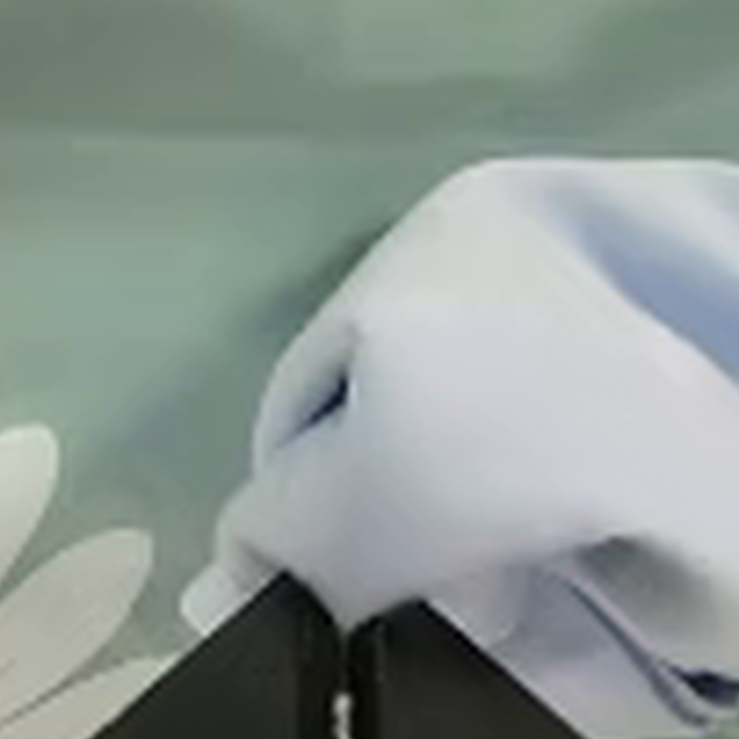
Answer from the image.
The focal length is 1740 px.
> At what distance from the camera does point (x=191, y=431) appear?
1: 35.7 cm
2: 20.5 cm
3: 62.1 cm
2
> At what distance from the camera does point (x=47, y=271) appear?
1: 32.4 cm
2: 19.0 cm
2
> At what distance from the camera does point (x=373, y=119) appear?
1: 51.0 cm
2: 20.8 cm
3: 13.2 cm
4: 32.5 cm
2
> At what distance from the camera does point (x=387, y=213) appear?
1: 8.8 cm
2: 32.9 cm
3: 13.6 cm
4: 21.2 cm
4
